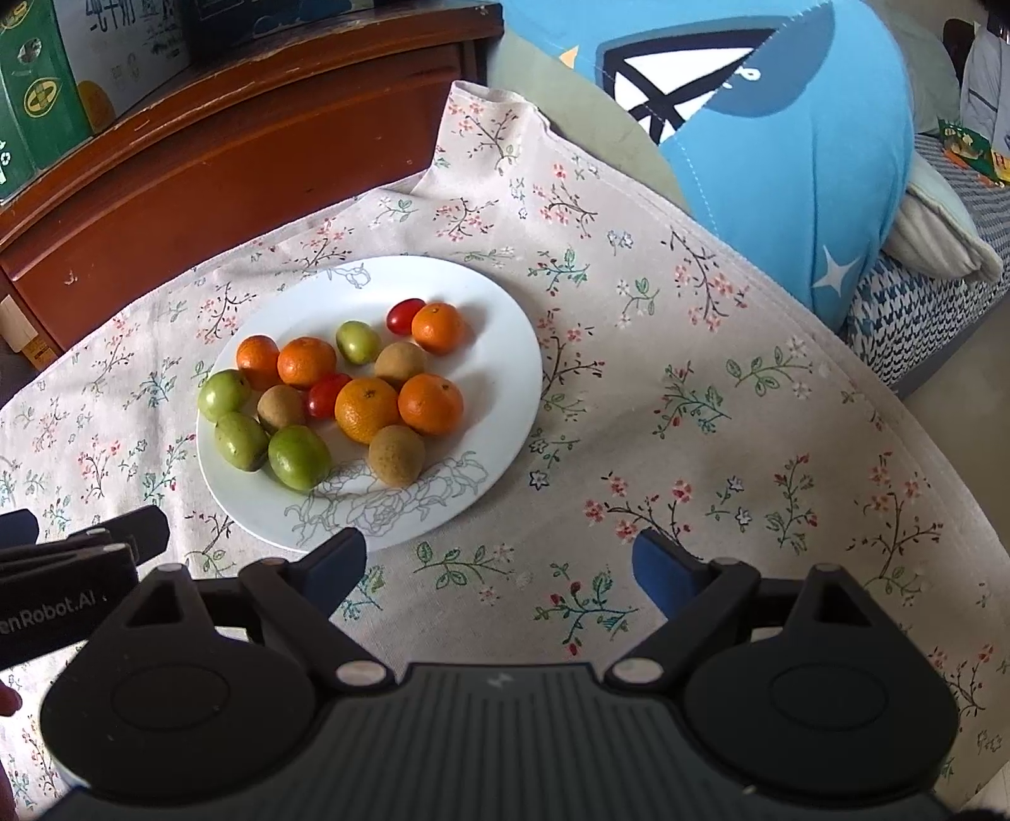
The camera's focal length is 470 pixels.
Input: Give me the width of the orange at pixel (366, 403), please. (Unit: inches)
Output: 1.3 in or so.
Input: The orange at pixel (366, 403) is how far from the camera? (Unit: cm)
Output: Roughly 22.2 cm from the viewpoint.
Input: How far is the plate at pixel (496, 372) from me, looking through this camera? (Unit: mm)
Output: Roughly 255 mm from the viewpoint.
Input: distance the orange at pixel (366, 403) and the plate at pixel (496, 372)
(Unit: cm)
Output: Straight line: 7.4 cm.
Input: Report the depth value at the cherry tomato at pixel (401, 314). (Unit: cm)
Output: Close to 26.9 cm.
